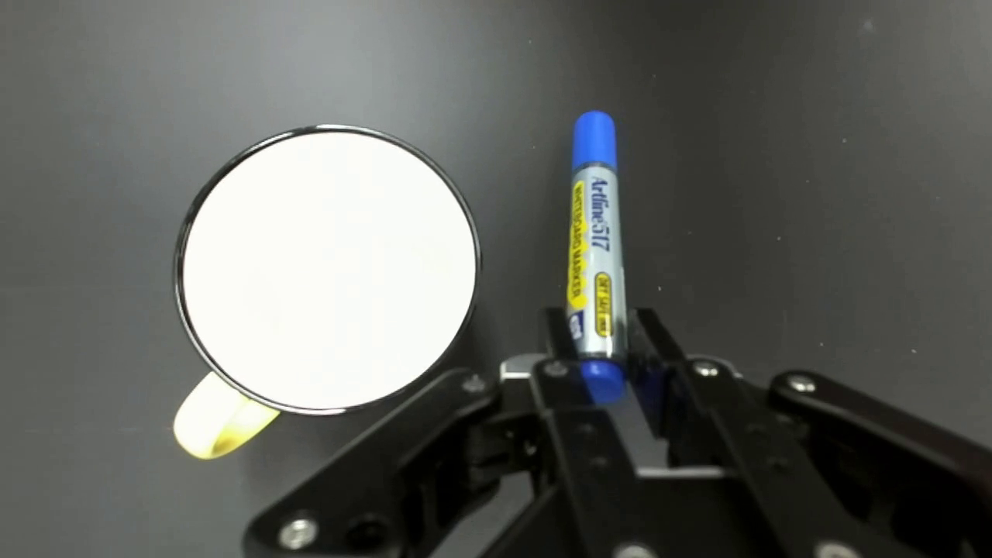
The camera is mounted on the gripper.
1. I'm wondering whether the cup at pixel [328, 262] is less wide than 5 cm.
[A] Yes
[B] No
B
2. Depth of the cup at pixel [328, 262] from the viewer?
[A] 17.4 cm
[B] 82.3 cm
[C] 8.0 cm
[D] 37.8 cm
A
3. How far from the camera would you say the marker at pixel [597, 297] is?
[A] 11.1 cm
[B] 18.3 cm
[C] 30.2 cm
B
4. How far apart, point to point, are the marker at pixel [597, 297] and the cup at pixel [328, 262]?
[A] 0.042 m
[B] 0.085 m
B
